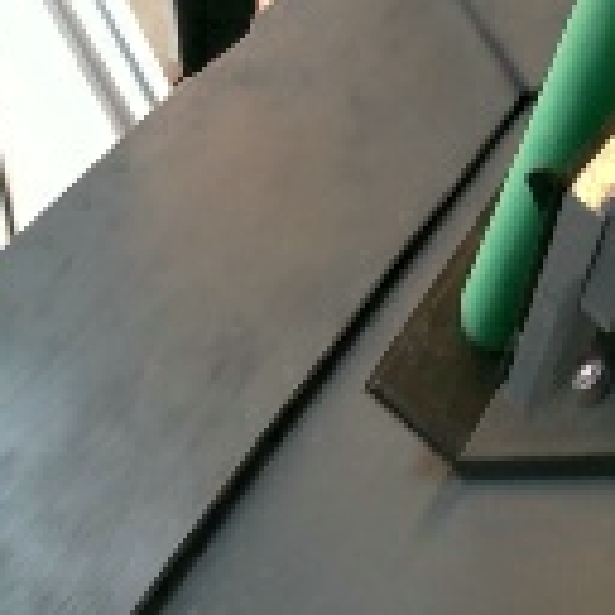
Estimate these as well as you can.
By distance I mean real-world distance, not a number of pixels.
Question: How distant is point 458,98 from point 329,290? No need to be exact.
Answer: The distance separating point 329,290 and point 458,98 is roughly 17 cm.

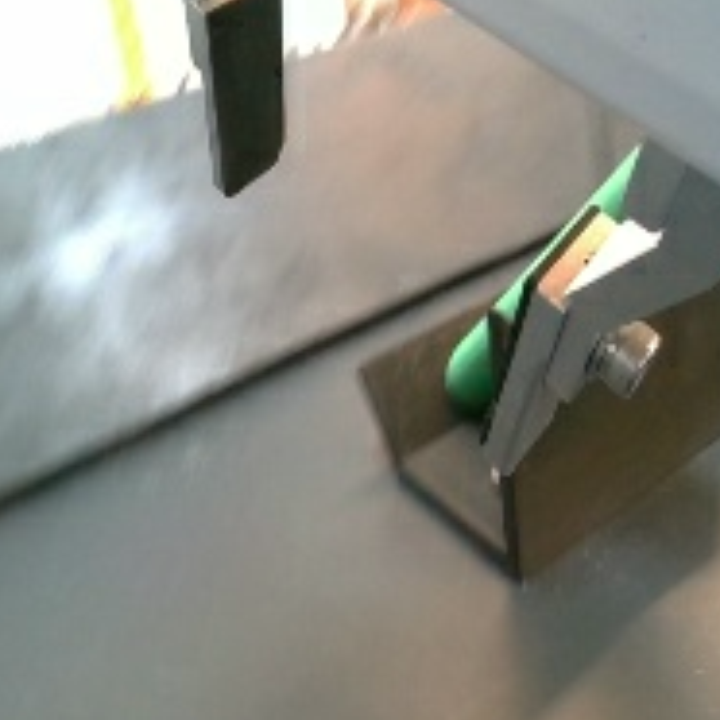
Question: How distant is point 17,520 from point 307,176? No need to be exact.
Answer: The distance separating point 307,176 and point 17,520 is roughly 27 cm.

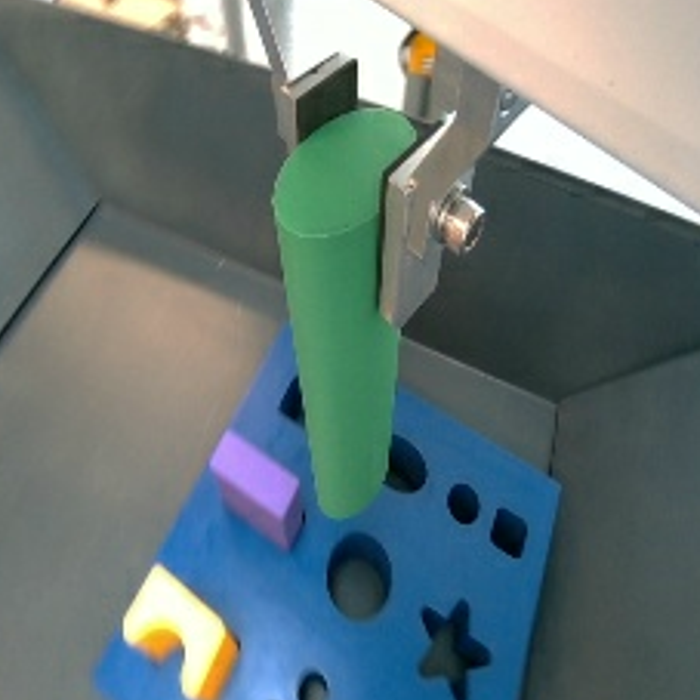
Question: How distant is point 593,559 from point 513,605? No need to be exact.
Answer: The distance separating point 513,605 and point 593,559 is roughly 7 cm.

